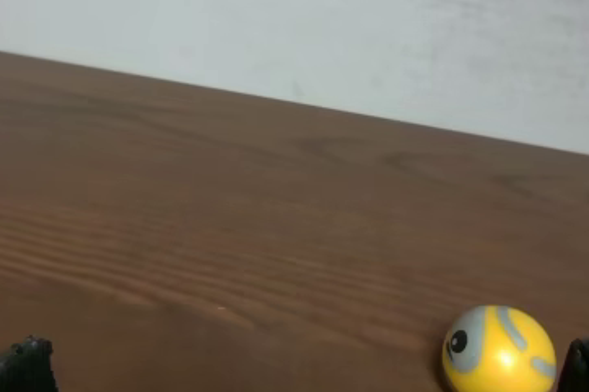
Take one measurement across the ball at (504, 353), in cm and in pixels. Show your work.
Real span: about 5.6 cm
Endpoints: (442, 364), (551, 346)
Span in pixels = sqrt((551 - 442)^2 + (364 - 346)^2) = 110 px
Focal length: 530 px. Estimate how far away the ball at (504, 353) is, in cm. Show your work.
Distance from the camera = focal length * real span / span in pixels = 530 * 5.6 / 110 = 27.0 cm
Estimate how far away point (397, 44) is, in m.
0.572
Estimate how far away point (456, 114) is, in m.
0.603
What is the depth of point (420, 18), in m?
0.554
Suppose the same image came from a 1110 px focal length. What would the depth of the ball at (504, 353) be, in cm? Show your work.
Distance from the camera = focal length * real span / span in pixels = 1110 * 5.6 / 110 = 56.5 cm
